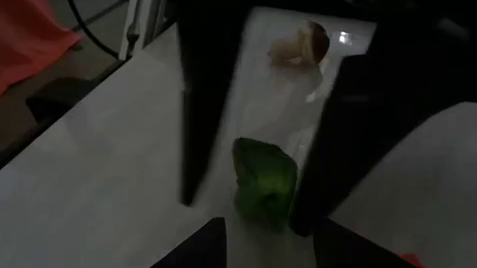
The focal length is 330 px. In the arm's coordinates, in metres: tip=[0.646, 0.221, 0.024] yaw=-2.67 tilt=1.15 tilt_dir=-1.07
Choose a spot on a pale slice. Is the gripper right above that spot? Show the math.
Pale slice: at (300, 42)
Spot straight below the gripper: (273, 250)
Error right in the picture: about 0.026 m
Error up in the picture: about 0.143 m
Picture right, in the arm's axes = (cos(yaw), sin(yaw)) = (cos(-2.67), sin(-2.67)) = (-0.891, -0.454)
Picture up, in the arm's axes = (-sin(yaw), cos(yaw)) = (0.454, -0.891)
Move = error right * picture right + error up * picture up = 0.026 * (-0.891, -0.454) + 0.143 * (0.454, -0.891) = (0.042, -0.139) m
New position = tip + move = (0.646, 0.221) + (0.042, -0.139) = (0.688, 0.082) m
Length of the move = sqrt(0.042^2 + (-0.139)^2) = 0.145 m
Lined up (within 0.02 m)? 0.145 >= 0.02, so no
